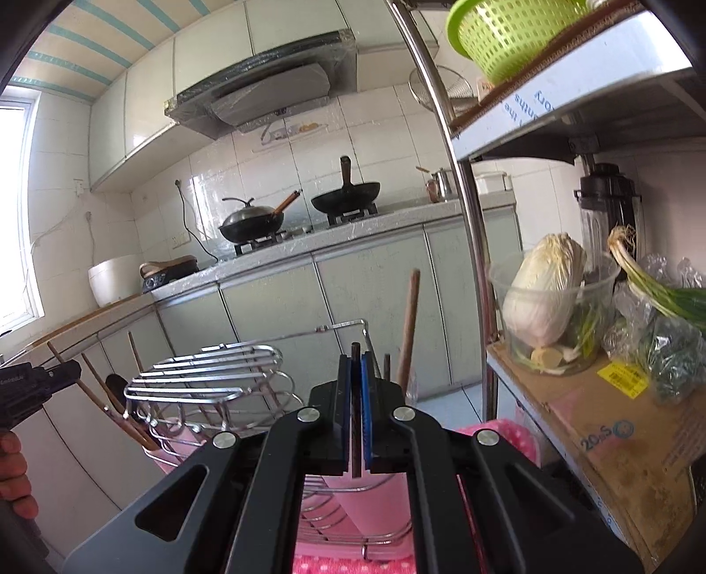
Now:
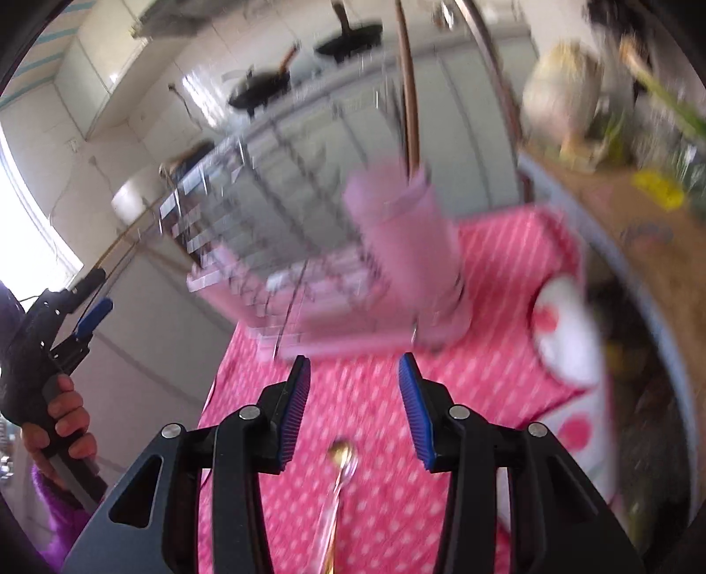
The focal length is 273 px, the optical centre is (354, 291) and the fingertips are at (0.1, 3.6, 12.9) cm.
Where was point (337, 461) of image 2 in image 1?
out of view
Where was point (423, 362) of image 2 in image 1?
[370, 567]
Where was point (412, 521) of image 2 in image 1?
out of view
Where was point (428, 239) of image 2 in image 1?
[388, 503]
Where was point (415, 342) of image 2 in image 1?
[363, 557]
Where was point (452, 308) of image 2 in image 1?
[402, 536]
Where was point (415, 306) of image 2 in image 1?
[367, 535]
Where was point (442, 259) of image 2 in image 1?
[398, 511]
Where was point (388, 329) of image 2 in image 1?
[338, 542]
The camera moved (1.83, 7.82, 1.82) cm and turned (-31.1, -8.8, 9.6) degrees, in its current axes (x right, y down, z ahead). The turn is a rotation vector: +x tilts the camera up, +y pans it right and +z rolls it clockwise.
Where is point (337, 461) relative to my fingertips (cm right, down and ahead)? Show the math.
Same point in image 1: out of view, so can't triangulate
Depth by eye ≈ 22.3 cm
Right of the camera ≈ -1.6 cm
Down from the camera ≈ 16.1 cm
From the fingertips = (right, down, depth) − fingertips = (-1.6, 16.1, 22.3) − (0.1, 3.6, 12.9) = (-1.7, 12.5, 9.4) cm
Is that point where the fingertips would close? no
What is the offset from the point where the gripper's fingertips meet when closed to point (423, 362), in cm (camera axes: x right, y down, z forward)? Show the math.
Same point in image 1: (370, 567)
Lens distortion: too large to triangulate
Depth by eye ≈ 25.6 cm
Right of the camera ≈ 6.8 cm
Down from the camera ≈ 7.0 cm
From the fingertips = (right, down, depth) − fingertips = (6.8, 7.0, 25.6) − (0.1, 3.6, 12.9) = (6.7, 3.4, 12.7) cm
Is that point where the fingertips would close? no
